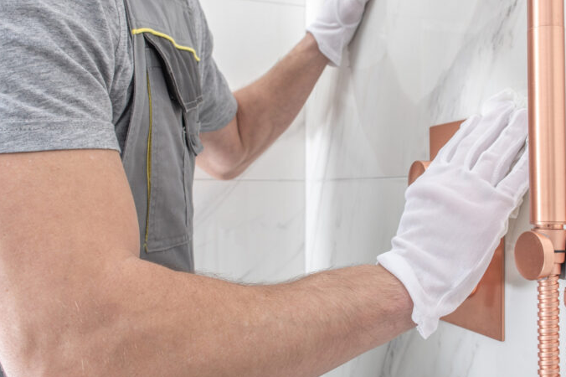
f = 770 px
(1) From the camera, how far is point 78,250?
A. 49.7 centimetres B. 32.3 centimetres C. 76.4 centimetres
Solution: A
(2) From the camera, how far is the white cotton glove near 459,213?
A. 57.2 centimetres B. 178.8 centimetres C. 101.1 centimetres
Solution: A
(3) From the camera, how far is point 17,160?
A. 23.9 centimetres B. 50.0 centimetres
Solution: B
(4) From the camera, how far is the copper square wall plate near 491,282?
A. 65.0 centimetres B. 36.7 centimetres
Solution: A
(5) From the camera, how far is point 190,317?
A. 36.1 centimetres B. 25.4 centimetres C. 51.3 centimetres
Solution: C
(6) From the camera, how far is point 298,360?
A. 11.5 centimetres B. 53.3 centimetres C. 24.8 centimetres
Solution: B
